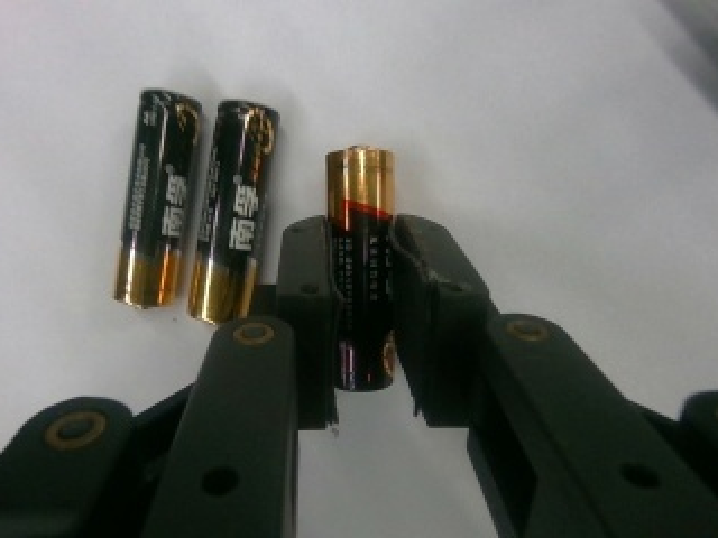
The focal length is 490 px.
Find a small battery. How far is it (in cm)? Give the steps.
Location: (247, 119)
Edge pixels: (202, 208), (264, 217)
Size in pixels = √((264 - 202)² + (217 - 208)²) = 63 px
Physical size ≈ 1.4 cm
Distance = focal length · physical size / size in pixels = 490 · 1.4 / 63 = 10.9 cm
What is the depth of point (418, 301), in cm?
7.9
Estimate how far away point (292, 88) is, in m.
0.11
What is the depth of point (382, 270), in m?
0.09
